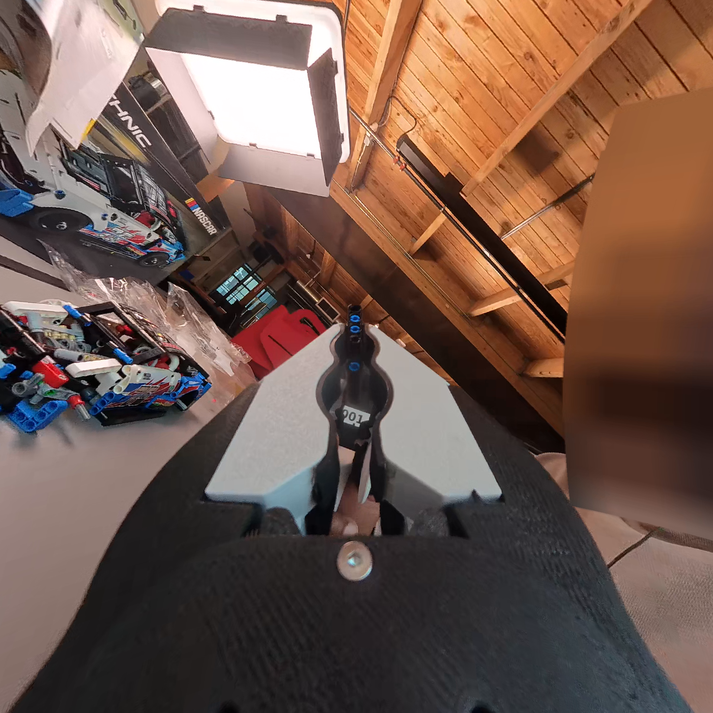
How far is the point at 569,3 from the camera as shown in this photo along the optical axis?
1728 mm

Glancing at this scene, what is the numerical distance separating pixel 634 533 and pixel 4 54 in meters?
0.64

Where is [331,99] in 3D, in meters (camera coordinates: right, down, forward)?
(-0.037, -0.388, 0.451)

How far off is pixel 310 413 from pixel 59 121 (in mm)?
507

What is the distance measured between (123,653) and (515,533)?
6.5 centimetres

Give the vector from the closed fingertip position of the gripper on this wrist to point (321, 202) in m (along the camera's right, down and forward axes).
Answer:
(-0.514, -2.211, 4.184)

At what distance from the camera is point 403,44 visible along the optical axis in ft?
8.13

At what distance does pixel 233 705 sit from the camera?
3.7 centimetres

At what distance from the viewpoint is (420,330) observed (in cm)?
472.9

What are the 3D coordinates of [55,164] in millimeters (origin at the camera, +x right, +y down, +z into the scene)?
(-401, -256, 399)

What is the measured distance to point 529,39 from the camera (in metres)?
1.96

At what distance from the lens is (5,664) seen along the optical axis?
103 millimetres

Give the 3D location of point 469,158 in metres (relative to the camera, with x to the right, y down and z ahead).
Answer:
(1.086, -1.912, 2.882)

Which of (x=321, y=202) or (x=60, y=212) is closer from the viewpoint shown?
(x=60, y=212)

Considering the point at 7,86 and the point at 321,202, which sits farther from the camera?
the point at 321,202

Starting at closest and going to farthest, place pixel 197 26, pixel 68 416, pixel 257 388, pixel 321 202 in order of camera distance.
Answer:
1. pixel 257 388
2. pixel 68 416
3. pixel 197 26
4. pixel 321 202

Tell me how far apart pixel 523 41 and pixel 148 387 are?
3016mm

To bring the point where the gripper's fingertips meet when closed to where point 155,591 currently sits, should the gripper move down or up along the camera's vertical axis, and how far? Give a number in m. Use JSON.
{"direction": "down", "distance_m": 0.051}

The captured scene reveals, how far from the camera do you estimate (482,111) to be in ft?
8.15

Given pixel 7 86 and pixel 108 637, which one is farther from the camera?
pixel 7 86

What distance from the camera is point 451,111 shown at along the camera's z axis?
8.728 ft

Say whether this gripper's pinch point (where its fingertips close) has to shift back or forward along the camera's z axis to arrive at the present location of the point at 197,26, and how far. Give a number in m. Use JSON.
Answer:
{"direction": "forward", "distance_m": 0.250}

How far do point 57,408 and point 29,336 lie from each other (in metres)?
0.06

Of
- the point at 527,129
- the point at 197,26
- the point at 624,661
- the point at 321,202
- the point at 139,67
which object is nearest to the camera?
the point at 624,661

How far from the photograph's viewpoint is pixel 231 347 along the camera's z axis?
2.046 feet

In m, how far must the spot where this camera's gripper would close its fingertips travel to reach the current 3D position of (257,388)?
0.07
